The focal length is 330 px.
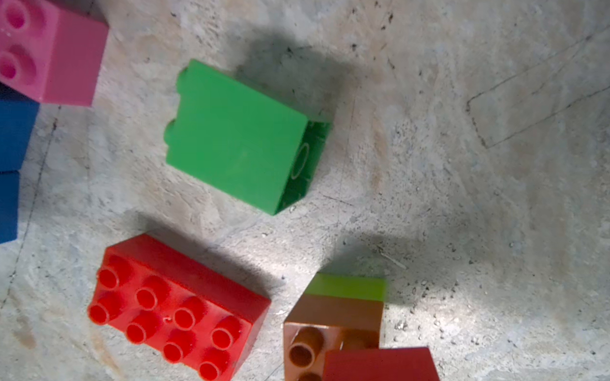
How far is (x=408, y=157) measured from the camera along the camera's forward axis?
0.123 metres

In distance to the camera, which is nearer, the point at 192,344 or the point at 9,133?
the point at 192,344

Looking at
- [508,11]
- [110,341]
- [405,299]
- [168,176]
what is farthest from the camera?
[110,341]

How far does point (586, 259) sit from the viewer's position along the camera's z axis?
0.353 feet

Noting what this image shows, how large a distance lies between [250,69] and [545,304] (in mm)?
148

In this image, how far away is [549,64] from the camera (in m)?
0.104

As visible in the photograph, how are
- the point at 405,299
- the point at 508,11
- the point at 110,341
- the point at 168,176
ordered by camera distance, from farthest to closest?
the point at 110,341
the point at 168,176
the point at 405,299
the point at 508,11

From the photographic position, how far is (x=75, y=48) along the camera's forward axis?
14.3 centimetres

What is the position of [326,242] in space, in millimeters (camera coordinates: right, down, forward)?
(10, 21, 138)

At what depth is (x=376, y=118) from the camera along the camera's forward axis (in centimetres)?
12.5

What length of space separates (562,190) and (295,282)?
0.115 m

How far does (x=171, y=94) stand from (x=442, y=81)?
0.106 meters

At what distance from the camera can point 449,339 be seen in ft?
0.421

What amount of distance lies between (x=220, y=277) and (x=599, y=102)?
0.164m

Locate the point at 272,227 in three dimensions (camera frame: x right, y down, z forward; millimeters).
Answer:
(-12, 15, 144)

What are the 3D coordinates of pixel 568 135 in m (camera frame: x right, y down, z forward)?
(0.097, -0.019, 0.105)

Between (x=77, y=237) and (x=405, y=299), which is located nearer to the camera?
(x=405, y=299)

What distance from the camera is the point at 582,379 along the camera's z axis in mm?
114

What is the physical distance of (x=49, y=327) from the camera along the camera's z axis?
185mm

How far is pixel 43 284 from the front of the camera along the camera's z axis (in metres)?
0.181

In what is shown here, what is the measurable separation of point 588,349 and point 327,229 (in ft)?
0.398

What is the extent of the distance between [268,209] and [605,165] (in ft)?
0.403
